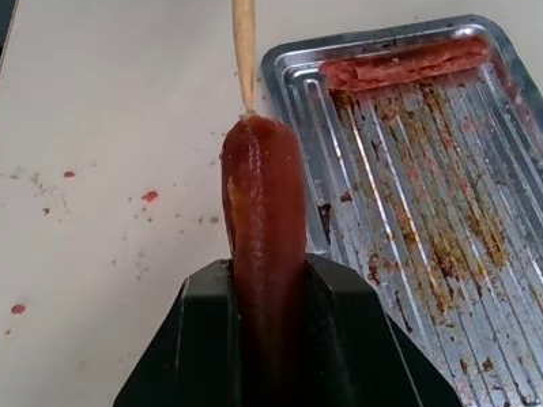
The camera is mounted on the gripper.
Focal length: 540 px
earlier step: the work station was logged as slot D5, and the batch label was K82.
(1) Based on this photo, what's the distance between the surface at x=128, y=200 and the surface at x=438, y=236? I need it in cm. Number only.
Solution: 15.4
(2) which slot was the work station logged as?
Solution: slot D5
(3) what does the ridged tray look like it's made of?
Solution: shiny metal, maybe foil
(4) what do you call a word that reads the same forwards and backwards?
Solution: a palindrome
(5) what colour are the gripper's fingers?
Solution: the gripper's fingers are black.
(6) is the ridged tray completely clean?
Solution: no, it has brown and reddish residue all over it.
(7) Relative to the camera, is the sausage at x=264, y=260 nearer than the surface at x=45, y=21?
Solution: Yes.
